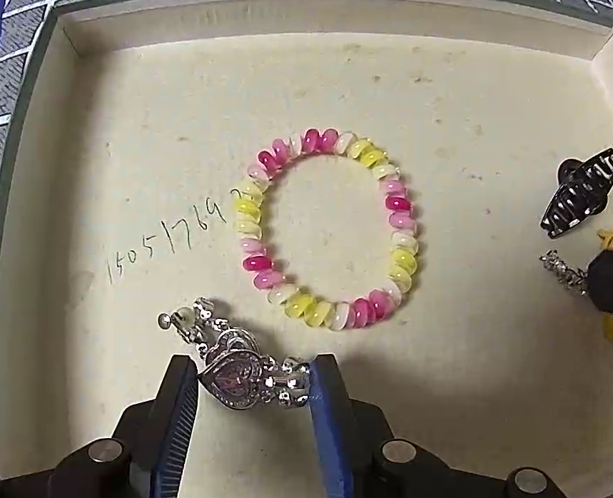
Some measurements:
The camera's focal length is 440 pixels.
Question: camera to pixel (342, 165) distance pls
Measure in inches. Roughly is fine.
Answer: 6 inches or so.

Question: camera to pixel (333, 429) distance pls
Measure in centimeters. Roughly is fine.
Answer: 9 centimeters from the camera.

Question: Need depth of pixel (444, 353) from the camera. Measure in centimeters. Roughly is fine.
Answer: 14 centimeters.

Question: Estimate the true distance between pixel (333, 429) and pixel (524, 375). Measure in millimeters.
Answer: 93 millimeters

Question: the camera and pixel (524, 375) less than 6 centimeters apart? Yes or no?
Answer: No

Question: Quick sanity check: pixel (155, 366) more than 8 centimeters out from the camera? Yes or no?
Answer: Yes

